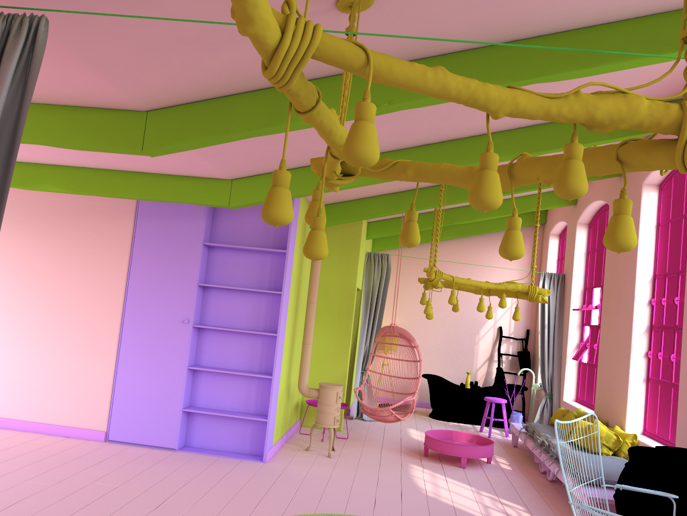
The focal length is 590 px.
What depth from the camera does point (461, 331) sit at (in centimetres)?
1178

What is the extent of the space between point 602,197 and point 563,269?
2.73 m

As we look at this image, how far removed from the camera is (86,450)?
247 inches

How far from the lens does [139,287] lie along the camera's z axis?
679 centimetres

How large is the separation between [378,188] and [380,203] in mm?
446

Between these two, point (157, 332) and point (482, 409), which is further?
point (482, 409)

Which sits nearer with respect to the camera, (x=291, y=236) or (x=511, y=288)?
(x=291, y=236)

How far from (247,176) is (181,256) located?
4.71 feet

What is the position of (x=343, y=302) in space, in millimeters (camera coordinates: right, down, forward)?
(-5, 547, 8780)

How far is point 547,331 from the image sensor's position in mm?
9766

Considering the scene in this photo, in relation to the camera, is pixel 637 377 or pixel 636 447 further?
pixel 637 377

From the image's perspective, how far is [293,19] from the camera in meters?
1.56

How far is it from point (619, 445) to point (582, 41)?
14.7ft

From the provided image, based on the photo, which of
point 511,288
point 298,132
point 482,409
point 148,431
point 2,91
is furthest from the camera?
point 482,409

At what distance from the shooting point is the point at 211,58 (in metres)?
3.40

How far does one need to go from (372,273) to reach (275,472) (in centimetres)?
457

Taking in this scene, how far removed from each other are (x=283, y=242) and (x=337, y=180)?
414cm

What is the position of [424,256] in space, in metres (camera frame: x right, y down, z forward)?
(1.63, -0.17, 11.97)

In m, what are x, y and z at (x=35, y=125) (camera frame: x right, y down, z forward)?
(-2.09, -0.95, 4.04)

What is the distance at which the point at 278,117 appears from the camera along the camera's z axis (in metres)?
3.89

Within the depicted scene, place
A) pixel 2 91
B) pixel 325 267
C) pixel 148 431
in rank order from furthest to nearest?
1. pixel 325 267
2. pixel 148 431
3. pixel 2 91

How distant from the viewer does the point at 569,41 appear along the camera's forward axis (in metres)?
3.75

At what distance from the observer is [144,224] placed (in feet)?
22.5
